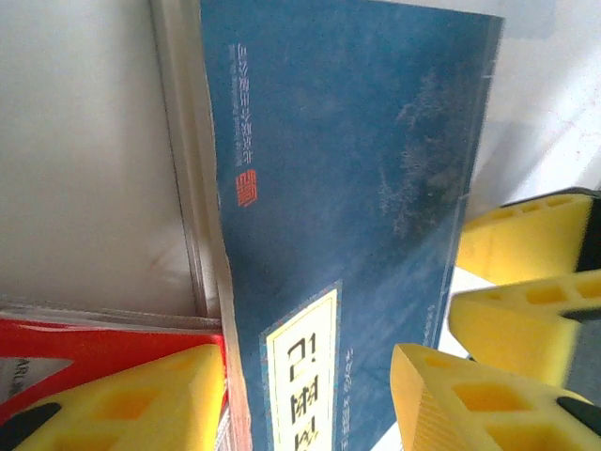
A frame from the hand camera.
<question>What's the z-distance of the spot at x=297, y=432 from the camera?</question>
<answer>12.4 centimetres</answer>
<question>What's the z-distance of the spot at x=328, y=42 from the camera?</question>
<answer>8.4 centimetres</answer>
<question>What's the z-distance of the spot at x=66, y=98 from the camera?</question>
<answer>6.6 centimetres</answer>
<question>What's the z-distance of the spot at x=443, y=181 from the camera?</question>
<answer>14.1 centimetres</answer>
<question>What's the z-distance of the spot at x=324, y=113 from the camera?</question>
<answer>8.9 centimetres</answer>
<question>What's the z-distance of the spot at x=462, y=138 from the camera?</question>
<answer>14.0 centimetres</answer>
